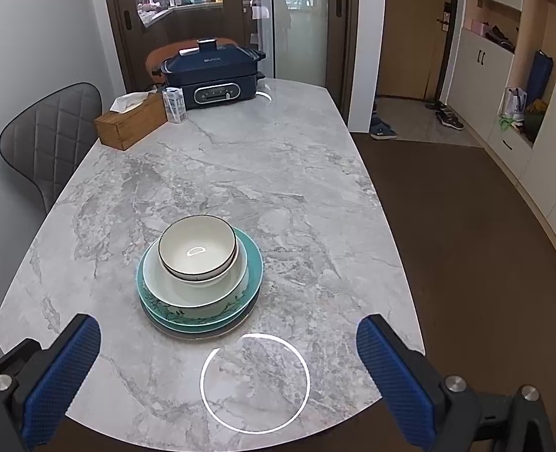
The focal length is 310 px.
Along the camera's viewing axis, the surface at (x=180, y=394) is 38.2 cm out.
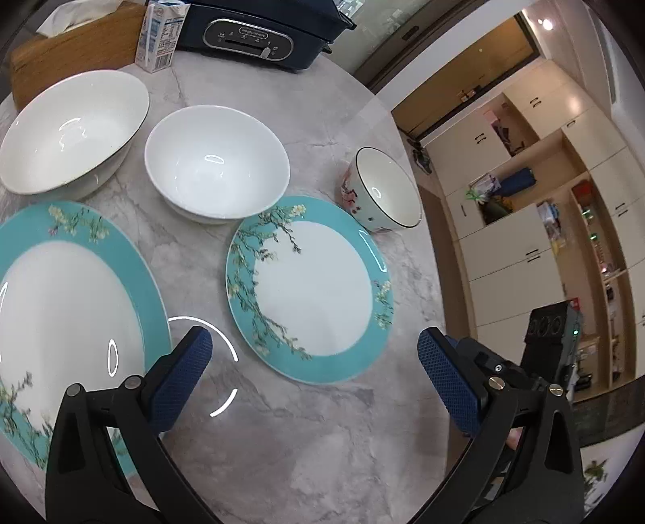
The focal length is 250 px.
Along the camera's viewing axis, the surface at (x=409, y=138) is 270.8 cm out.
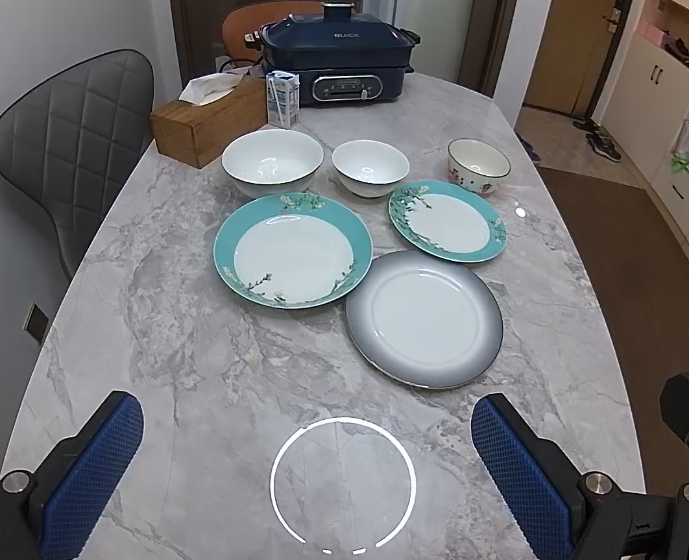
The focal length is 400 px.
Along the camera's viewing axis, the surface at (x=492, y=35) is 164.0 cm out.
